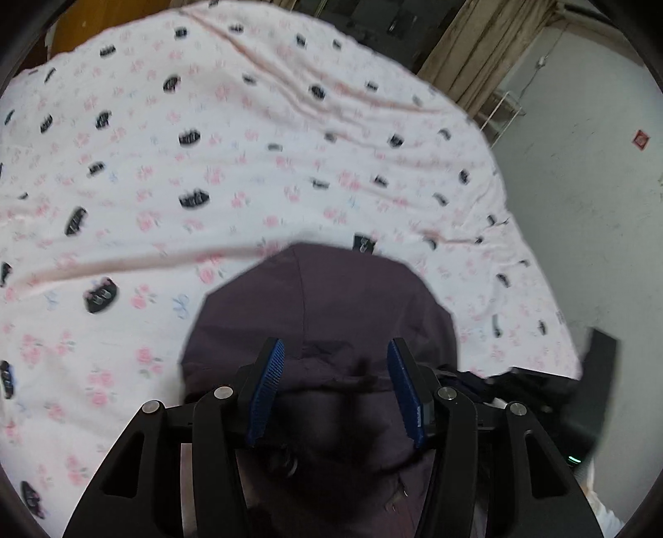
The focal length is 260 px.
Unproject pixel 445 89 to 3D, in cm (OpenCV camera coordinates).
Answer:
(76.1, -128.2, 122.5)

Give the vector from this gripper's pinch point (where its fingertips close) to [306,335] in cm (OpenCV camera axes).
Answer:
(-1.5, -0.1, 1.9)

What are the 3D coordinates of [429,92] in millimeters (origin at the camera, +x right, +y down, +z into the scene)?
(255, -491, 495)

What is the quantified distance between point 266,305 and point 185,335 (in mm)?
62

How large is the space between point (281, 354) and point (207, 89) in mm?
420

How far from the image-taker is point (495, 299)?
32.8 cm

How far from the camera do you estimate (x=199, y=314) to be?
150mm

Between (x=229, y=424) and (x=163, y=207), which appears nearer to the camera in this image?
(x=229, y=424)

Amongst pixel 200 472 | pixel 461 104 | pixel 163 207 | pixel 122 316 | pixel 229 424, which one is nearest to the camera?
pixel 200 472

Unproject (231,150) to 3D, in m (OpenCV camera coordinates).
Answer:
(-0.136, -0.174, 0.289)

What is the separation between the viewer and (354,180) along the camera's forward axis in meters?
0.324

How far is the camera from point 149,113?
0.251 meters

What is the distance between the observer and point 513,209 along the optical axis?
1.250 m

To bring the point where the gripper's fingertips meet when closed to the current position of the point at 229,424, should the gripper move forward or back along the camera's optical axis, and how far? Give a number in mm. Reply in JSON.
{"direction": "back", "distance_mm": 67}

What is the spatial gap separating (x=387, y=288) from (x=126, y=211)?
25.0 cm

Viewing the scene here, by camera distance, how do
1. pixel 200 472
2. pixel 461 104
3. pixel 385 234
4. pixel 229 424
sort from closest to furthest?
pixel 200 472, pixel 229 424, pixel 385 234, pixel 461 104

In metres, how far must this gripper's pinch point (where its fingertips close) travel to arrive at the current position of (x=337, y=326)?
0.028

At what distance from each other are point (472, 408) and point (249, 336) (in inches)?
4.82

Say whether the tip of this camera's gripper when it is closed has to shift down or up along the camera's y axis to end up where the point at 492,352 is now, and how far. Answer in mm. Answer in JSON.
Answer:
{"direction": "down", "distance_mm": 53}

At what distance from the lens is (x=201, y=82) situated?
10.77 inches

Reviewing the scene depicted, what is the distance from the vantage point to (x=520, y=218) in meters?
1.204

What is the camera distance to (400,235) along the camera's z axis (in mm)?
301

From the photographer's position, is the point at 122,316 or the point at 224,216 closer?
the point at 122,316

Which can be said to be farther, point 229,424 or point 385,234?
point 385,234

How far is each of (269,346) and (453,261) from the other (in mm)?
310

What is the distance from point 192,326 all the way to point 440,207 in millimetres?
413

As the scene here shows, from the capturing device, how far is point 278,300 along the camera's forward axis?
15.8cm
